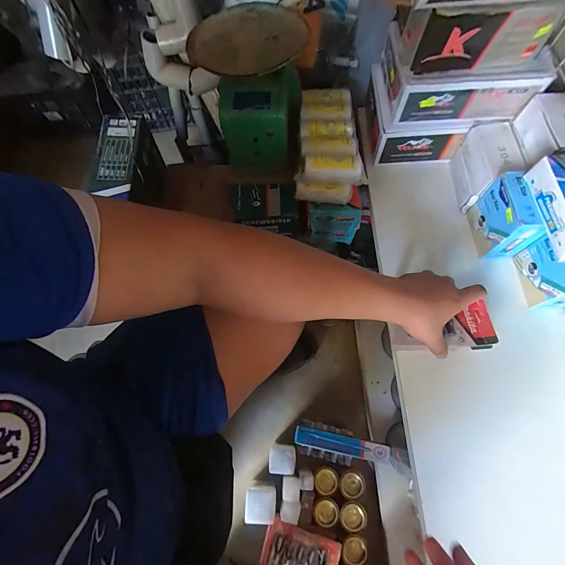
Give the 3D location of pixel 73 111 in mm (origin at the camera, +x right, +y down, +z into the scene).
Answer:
(-714, -582, 1039)

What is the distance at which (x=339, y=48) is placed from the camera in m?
0.568

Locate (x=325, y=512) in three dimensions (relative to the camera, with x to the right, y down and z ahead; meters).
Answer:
(0.093, 0.494, 0.653)

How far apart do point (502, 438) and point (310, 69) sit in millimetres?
706

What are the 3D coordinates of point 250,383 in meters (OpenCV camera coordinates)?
(-0.046, 0.141, 0.428)

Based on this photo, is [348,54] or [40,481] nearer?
[40,481]

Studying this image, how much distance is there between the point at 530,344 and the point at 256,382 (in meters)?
0.421

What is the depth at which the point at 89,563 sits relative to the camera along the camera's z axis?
210 mm

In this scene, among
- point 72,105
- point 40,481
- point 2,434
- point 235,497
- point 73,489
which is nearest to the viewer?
point 2,434

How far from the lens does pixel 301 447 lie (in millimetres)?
688

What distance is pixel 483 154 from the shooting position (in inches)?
19.18

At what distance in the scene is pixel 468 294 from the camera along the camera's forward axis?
41.2 cm

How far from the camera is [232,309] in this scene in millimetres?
317

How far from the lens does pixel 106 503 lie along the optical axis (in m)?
0.237

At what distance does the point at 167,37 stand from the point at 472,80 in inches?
19.67

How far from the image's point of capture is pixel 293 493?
0.632 metres

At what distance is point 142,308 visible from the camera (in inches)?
10.58

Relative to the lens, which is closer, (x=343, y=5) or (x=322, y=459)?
(x=343, y=5)

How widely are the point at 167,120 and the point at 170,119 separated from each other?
1.3cm

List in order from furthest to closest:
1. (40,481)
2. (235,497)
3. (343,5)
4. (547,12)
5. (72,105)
1. (72,105)
2. (235,497)
3. (343,5)
4. (547,12)
5. (40,481)

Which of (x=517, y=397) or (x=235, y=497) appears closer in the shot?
(x=517, y=397)

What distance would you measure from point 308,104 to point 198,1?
25.1cm

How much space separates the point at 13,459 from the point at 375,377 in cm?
70.8
